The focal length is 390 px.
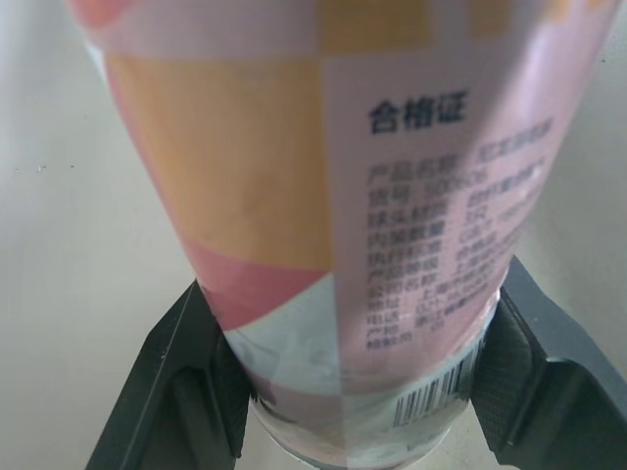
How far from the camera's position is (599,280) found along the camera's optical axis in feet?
0.368

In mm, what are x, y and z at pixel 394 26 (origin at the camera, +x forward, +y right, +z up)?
(37, 8, 20)

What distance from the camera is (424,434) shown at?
2.77 inches

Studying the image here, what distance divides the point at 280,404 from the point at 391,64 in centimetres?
5.5

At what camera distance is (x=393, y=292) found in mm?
53

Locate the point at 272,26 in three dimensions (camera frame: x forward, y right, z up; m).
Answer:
(0.037, -0.004, 0.020)

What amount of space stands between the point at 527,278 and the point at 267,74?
5.4cm

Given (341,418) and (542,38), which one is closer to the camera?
(542,38)

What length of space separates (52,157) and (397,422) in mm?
146

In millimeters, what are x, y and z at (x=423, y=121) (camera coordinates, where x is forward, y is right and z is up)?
(42, 12, 12)

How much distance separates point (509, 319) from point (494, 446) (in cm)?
2.4

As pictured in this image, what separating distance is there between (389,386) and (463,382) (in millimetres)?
17

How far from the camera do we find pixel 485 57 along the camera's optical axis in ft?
0.130

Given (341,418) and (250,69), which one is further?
(341,418)

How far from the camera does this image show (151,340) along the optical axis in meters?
0.064

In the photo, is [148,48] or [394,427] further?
[394,427]

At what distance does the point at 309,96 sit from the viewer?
4.1cm

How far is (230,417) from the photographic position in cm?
6.6

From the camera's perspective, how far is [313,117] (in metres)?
0.042

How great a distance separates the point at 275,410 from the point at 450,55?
6.1 centimetres

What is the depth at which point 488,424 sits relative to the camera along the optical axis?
0.219 ft
